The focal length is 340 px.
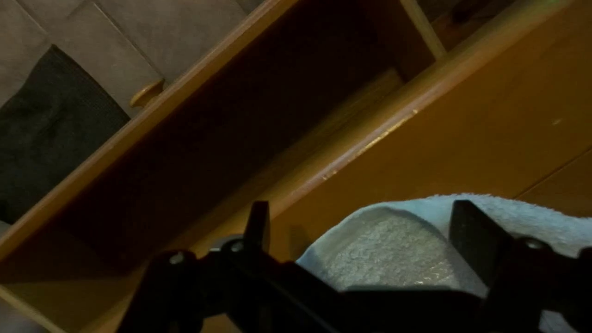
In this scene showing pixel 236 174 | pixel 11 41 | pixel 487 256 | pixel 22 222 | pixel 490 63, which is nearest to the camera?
pixel 487 256

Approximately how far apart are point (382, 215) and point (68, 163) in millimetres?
1182

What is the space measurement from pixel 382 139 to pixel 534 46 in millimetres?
89

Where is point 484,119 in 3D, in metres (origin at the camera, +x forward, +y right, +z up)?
(0.187, 0.102, 0.028)

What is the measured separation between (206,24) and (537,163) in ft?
3.186

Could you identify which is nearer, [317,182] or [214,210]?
[317,182]

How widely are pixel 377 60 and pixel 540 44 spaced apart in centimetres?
25.7

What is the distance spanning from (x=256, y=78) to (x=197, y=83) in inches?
5.73

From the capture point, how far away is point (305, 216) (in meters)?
0.206

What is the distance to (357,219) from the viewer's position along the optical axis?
7.69 inches

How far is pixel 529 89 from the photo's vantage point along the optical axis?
0.182 meters

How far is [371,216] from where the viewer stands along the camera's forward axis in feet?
0.638

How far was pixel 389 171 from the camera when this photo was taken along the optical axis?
0.647 ft

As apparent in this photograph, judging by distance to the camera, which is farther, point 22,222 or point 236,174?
point 236,174

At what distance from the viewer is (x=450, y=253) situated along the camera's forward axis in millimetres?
182

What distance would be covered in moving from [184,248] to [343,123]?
0.918 ft

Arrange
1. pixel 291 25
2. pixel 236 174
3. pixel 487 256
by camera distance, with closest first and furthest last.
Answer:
pixel 487 256
pixel 291 25
pixel 236 174

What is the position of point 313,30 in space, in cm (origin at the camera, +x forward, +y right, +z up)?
(40.6, 1.8, 16.6)

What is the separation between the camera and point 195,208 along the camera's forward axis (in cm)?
48.2

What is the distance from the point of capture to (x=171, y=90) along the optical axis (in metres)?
0.296

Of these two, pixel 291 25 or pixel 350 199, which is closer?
pixel 350 199

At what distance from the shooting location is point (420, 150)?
0.633ft

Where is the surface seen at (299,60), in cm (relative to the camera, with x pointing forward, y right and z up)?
(41.7, 0.1, 13.4)
